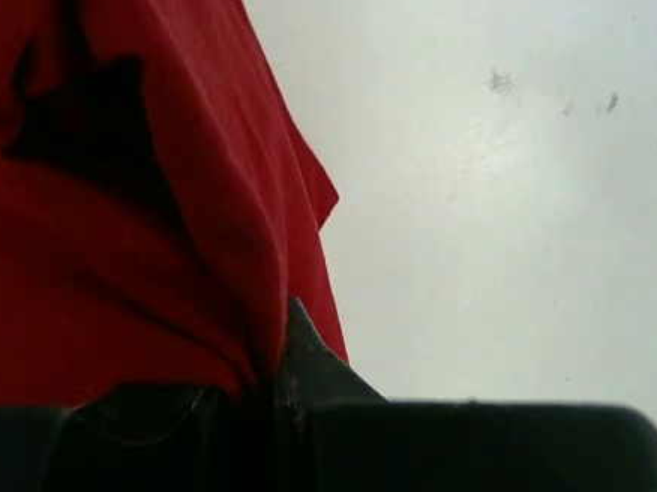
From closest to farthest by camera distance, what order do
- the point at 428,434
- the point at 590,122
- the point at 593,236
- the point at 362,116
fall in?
the point at 428,434, the point at 362,116, the point at 590,122, the point at 593,236

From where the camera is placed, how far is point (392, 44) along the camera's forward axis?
1.109 feet

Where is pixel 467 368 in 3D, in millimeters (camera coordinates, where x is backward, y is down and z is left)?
(-437, 89, -100)

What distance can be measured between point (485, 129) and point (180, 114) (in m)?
0.310

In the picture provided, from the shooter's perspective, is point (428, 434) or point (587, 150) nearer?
point (428, 434)

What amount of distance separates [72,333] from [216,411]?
0.036 meters

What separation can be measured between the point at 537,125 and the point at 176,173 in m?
0.341

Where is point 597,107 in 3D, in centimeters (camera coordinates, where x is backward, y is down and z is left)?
(-40.9, -9.4, -18.2)

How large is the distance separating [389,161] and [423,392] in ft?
0.569

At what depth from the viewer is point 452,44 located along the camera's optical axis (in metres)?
0.352

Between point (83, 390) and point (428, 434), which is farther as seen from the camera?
point (83, 390)

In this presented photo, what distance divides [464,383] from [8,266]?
382 millimetres

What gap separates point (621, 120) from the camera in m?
0.420

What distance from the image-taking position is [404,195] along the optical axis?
372mm

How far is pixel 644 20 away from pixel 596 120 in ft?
0.233

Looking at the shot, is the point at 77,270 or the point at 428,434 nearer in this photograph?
the point at 428,434

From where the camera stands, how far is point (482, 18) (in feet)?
1.164

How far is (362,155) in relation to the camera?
352 millimetres

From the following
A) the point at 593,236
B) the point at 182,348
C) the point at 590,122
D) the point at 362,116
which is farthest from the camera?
the point at 593,236

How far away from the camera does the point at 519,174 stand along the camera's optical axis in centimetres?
40.1

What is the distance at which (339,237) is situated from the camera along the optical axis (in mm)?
364

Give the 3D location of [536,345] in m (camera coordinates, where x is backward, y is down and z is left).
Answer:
(-0.456, 0.075, -0.156)

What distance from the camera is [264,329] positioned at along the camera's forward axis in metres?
0.103
